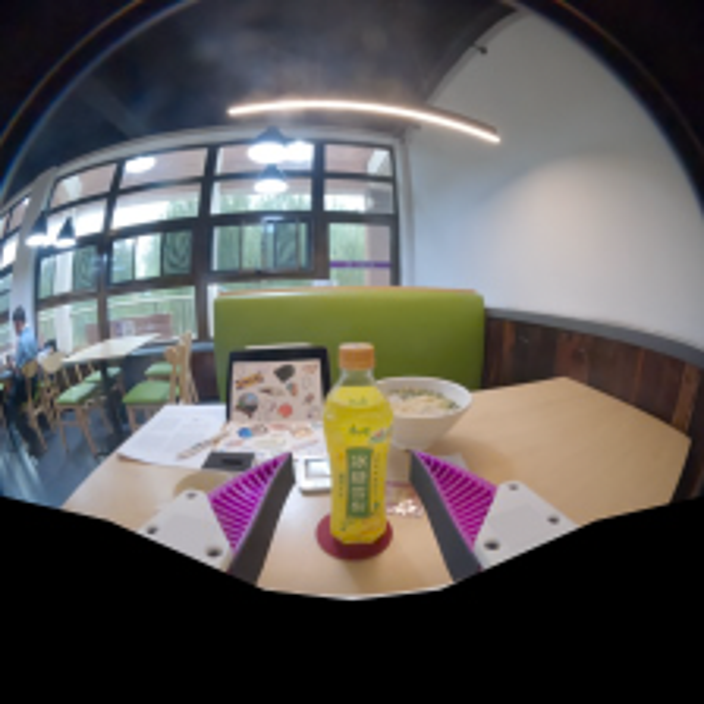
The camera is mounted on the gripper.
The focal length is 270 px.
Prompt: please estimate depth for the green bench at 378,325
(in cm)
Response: Roughly 121.2 cm

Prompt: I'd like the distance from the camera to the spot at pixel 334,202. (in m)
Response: Roughly 2.799 m

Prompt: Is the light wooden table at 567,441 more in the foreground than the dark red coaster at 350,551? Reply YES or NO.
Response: NO

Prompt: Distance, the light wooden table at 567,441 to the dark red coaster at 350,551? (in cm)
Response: Roughly 47.5 cm

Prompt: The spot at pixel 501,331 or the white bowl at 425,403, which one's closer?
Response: The white bowl at 425,403

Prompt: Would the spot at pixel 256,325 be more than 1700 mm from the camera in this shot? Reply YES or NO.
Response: NO

